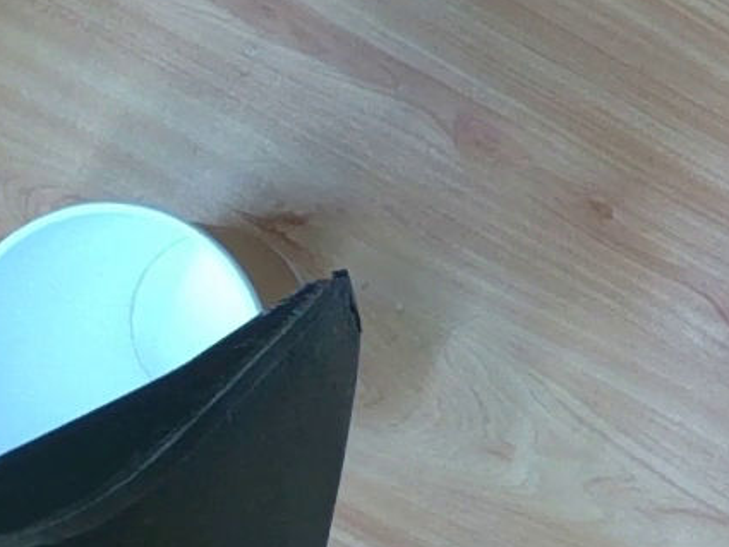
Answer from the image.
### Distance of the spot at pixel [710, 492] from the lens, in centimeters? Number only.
37.4

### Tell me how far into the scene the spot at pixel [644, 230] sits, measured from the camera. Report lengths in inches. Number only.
14.5

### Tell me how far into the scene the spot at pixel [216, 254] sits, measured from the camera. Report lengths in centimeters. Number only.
31.3

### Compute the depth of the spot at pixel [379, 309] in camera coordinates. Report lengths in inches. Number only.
15.4

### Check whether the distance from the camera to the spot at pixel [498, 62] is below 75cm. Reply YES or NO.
YES.

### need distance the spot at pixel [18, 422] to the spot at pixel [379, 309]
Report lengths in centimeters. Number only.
11.9

